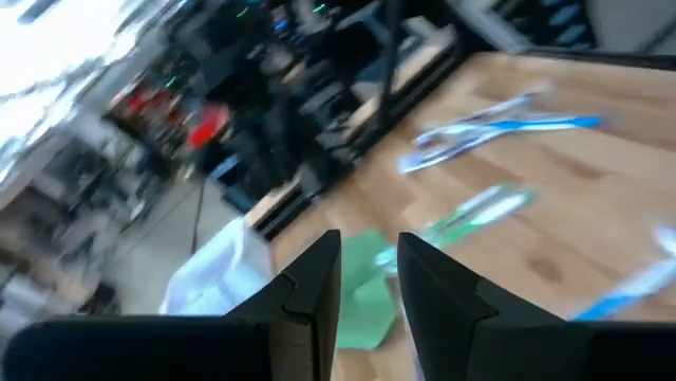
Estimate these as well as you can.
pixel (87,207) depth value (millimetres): 4929
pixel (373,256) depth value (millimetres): 466
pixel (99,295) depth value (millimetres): 3733
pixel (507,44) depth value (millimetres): 564
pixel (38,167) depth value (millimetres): 4560
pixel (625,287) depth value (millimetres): 264
